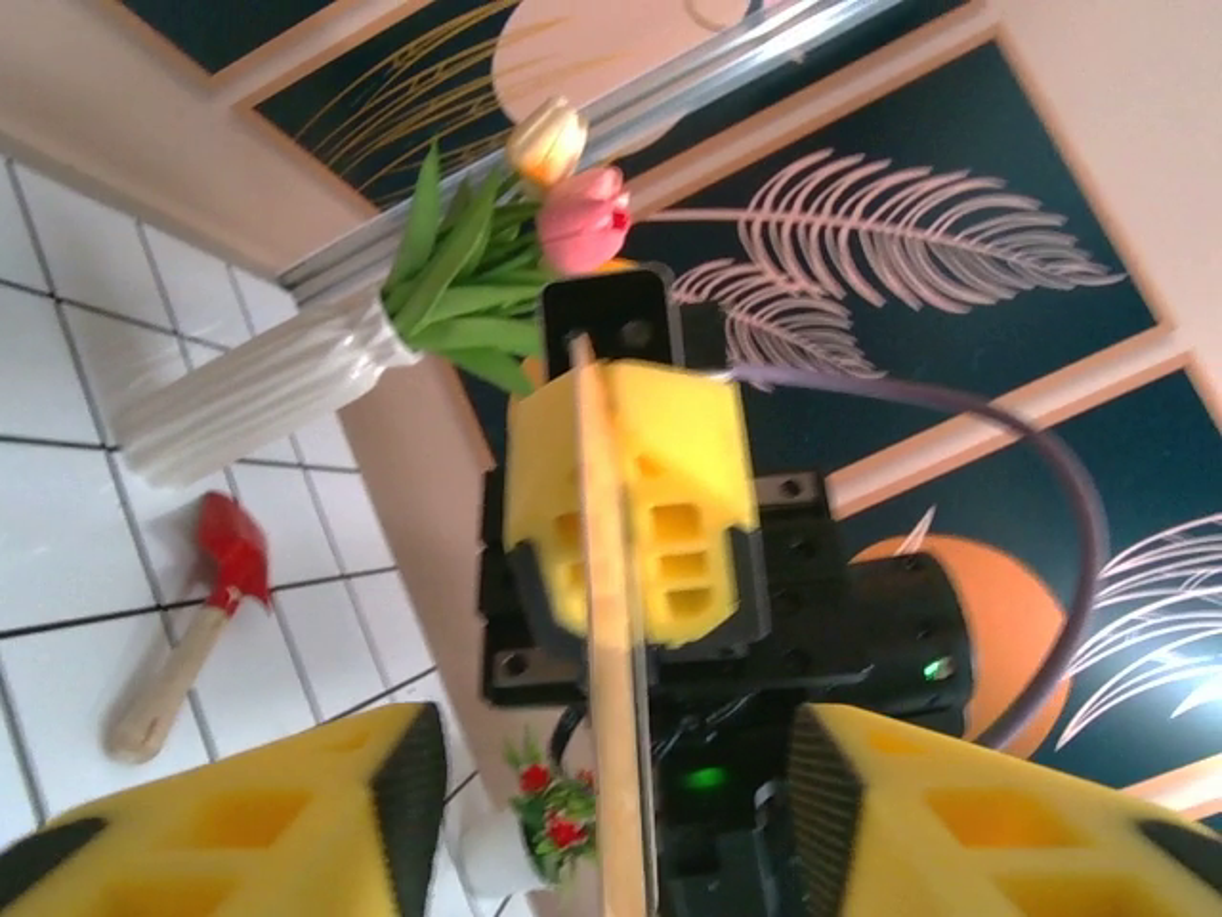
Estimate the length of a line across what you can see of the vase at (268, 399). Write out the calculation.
Physical size ≈ 5.6 cm
Edge pixels: (240, 347), (287, 434)
Apparent size = √((287 − 240)² + (434 − 347)²) = 99 px
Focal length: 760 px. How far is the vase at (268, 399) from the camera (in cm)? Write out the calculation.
Depth = focal length × physical size / apparent size = 760 × 5.6 / 99 = 43.0 cm
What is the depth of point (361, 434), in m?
0.767
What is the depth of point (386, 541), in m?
0.718
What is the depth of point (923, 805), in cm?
6.7
